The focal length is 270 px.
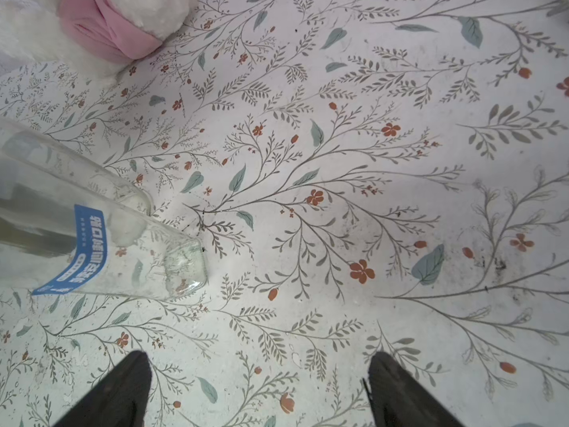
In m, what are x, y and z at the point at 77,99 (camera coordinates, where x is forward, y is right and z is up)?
(0.457, -0.381, 0.195)

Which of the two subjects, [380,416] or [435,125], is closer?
[380,416]

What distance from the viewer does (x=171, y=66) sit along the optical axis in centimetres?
39.9

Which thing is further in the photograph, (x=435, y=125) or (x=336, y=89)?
(x=336, y=89)

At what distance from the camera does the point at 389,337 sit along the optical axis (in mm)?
214

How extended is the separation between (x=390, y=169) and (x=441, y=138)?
0.048 metres

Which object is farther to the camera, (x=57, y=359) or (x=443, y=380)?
(x=57, y=359)

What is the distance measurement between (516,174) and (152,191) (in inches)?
14.42

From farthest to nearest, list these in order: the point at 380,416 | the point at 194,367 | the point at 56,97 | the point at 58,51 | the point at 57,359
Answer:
the point at 56,97 > the point at 58,51 > the point at 57,359 > the point at 194,367 > the point at 380,416

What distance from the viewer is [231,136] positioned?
12.63 inches

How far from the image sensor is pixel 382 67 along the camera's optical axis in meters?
0.289

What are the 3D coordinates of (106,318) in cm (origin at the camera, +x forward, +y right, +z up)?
(29.2, -20.8, -11.5)

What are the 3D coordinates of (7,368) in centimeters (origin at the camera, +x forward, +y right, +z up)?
(31.3, -36.3, -19.0)

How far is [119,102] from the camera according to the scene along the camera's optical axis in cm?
41.4

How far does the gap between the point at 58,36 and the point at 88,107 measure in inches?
4.28

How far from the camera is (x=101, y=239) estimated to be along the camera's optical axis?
0.548 ft

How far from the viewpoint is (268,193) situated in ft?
0.926

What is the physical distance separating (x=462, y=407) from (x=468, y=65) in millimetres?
262

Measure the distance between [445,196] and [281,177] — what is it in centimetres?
14.6

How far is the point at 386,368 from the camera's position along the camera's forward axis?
8.8 centimetres

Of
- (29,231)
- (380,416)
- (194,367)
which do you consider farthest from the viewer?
(194,367)

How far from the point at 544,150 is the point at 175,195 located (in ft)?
1.134

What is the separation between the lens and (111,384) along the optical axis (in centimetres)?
7.1
